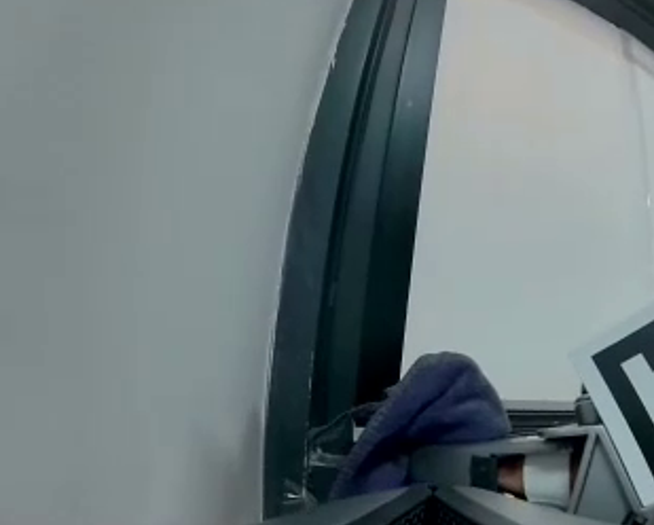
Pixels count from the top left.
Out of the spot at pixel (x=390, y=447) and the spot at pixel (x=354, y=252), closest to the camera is the spot at pixel (x=390, y=447).
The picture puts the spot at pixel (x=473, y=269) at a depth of 13 in.
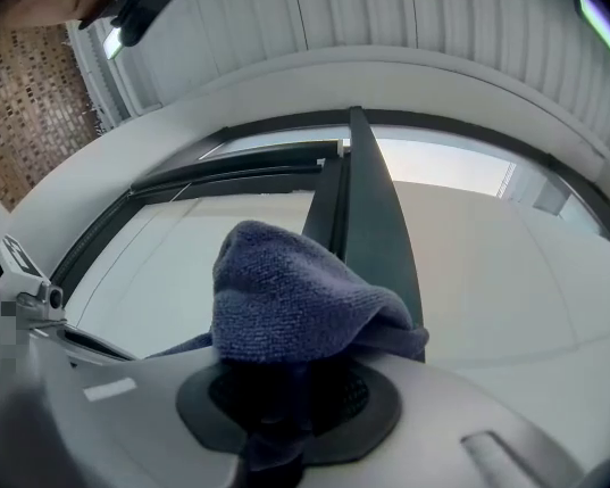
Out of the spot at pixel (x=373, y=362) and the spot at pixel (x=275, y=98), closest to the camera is the spot at pixel (x=373, y=362).
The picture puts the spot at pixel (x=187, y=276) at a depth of 11 in.
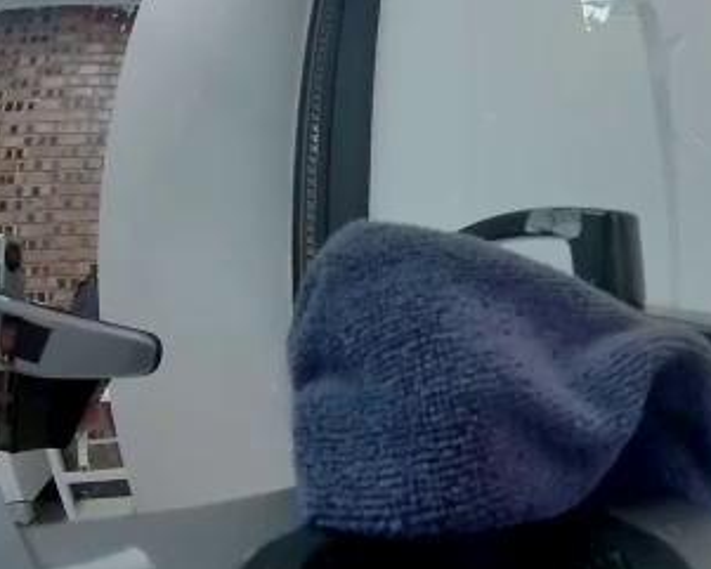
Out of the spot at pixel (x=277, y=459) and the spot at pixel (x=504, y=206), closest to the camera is the spot at pixel (x=504, y=206).
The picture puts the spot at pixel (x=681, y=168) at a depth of 4 in.
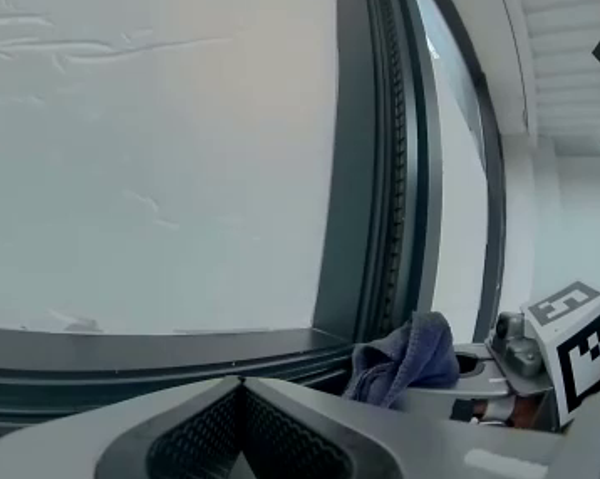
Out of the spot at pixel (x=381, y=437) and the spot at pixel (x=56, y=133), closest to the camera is the spot at pixel (x=381, y=437).
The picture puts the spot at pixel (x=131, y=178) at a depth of 6 in.
